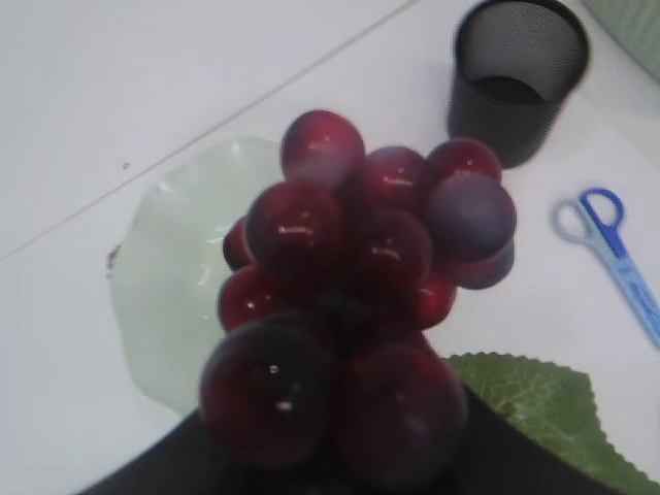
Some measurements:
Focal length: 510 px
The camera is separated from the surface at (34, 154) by 471 mm.
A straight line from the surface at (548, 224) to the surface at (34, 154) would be 449 mm long.
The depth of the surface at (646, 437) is 341 mm.
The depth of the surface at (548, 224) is 383 mm.
